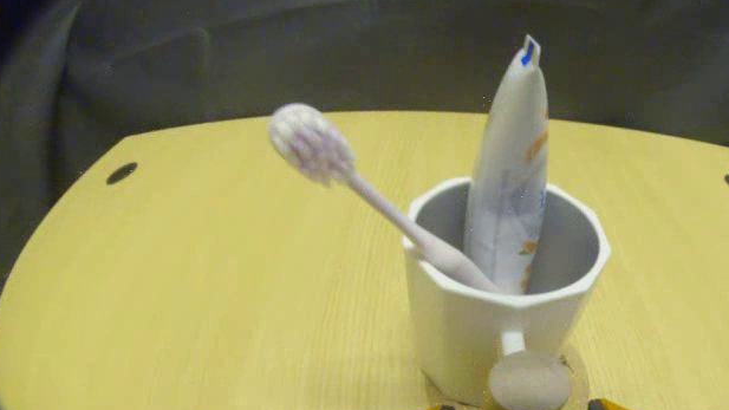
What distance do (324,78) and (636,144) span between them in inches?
19.52

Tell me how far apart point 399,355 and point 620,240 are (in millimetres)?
246

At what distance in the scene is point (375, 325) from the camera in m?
0.253

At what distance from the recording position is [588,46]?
1.438 feet

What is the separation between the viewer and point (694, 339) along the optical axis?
0.612ft

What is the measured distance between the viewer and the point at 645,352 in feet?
0.628

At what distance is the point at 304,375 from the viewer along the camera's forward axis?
0.738 ft

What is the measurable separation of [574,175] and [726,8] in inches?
17.47

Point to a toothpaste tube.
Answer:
(509, 162)

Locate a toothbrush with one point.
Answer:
[316,144]

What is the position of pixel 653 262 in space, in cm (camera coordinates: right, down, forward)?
(26.0, 5.6, 26.6)

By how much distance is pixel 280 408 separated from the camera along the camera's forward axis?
20.4 cm

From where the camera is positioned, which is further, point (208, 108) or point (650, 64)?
point (208, 108)

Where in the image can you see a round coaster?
[574, 401]

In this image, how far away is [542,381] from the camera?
91 millimetres

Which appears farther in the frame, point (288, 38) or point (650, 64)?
point (288, 38)

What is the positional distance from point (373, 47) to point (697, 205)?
20.24 inches

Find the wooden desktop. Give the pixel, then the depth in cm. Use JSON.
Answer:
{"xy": [204, 316], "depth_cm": 27.9}

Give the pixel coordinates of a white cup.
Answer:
(488, 330)

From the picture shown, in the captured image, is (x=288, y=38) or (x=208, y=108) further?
(x=208, y=108)

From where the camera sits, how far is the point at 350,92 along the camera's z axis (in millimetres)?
580

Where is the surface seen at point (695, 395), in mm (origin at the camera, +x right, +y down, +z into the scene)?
(212, 147, 149)
